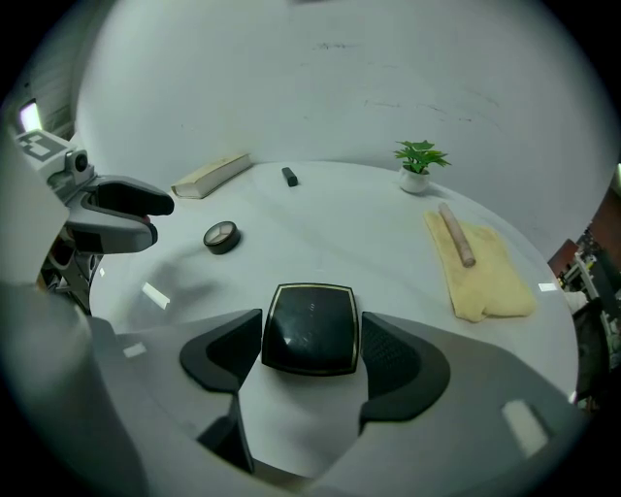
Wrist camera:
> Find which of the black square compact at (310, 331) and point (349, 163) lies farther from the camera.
point (349, 163)
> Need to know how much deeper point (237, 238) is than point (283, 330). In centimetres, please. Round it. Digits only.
9
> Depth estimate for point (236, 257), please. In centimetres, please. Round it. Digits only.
17
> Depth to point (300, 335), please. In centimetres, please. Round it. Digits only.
10
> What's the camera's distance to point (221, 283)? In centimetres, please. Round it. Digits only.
15
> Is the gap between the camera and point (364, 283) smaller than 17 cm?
yes
